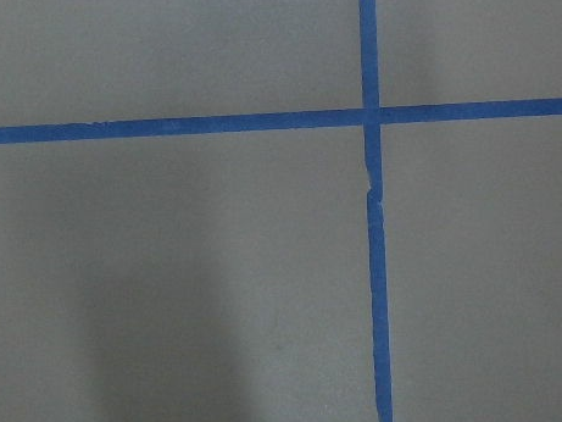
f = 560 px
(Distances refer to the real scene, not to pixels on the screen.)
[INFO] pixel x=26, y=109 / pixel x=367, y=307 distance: 9.4 in
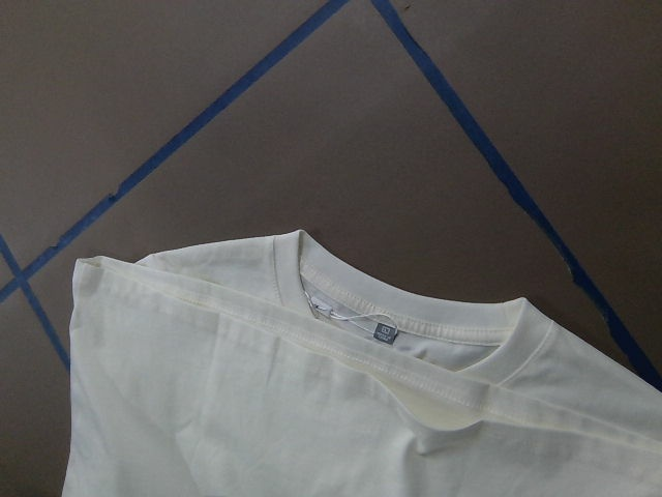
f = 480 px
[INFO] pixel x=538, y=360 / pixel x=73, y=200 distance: 15.5 in
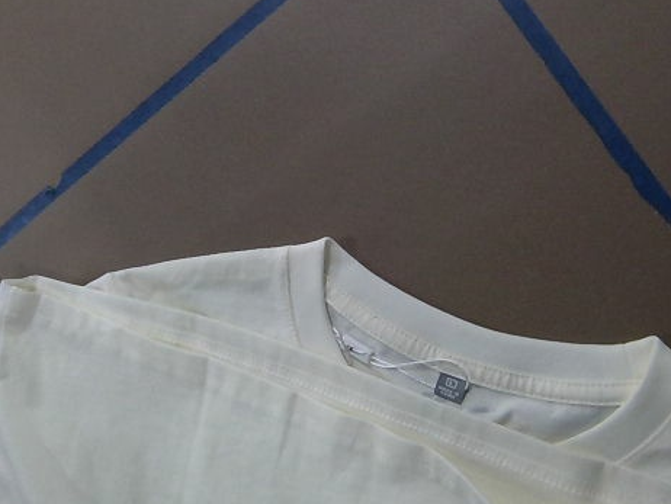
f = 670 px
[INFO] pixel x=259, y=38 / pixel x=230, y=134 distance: 2.1 in
